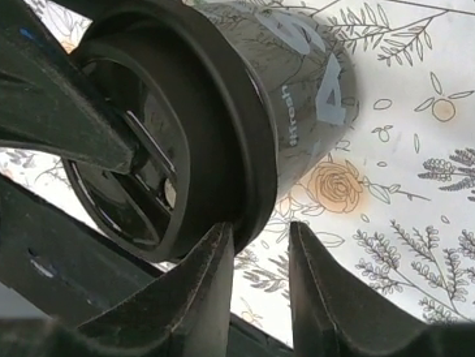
Are my finger tips less than 2.7 inches off from the black lid at pixel (147, 150)? Reply YES or NO.
YES.
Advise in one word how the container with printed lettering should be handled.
Gently
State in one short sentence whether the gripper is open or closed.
The gripper is slightly open, with a gap between its tips.
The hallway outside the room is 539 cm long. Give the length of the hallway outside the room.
539 cm
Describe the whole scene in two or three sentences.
A see-through, greyish container with a black round top and pale printed lettering lies tilted on a white surface decorated with line-drawn flowers and leaves. Dark, blurry gripper tips show at the bottom edge. Other black parts extend in from the left.
